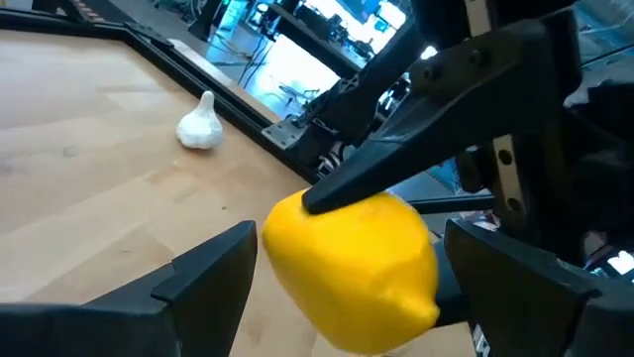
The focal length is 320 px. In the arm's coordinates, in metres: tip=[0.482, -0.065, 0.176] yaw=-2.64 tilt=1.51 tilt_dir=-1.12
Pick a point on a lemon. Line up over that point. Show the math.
Lemon: at (353, 260)
Spot straight below the gripper: (349, 237)
Gap right in the picture: about -0.006 m
Gap up in the picture: about -0.023 m
Picture right, in the arm's axes = (cos(yaw), sin(yaw)) = (cos(-2.64), sin(-2.64)) = (-0.877, -0.481)
Picture up, in the arm's axes = (-sin(yaw), cos(yaw)) = (0.481, -0.877)
Move = gap right * picture right + gap up * picture up = -0.006 * (-0.877, -0.481) + (-0.023) * (0.481, -0.877) = (-0.006, 0.023) m
Goal = tip + move = (0.482, -0.065) + (-0.006, 0.023) = (0.476, -0.042) m
Distance to move = sqrt((-0.006)^2 + 0.023^2) = 0.024 m
Lined up before moving (within 0.02 m)? 0.024 >= 0.02, so no
